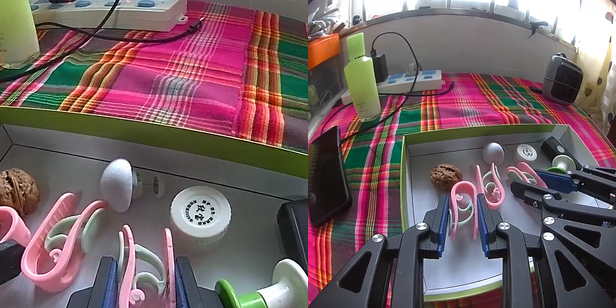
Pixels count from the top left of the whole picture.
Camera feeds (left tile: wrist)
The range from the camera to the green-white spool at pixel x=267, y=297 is 0.091m.
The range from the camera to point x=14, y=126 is 0.170m.
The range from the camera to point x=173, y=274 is 0.106m.
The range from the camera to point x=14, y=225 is 0.117m.
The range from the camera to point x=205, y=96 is 0.204m.
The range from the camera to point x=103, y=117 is 0.144m.
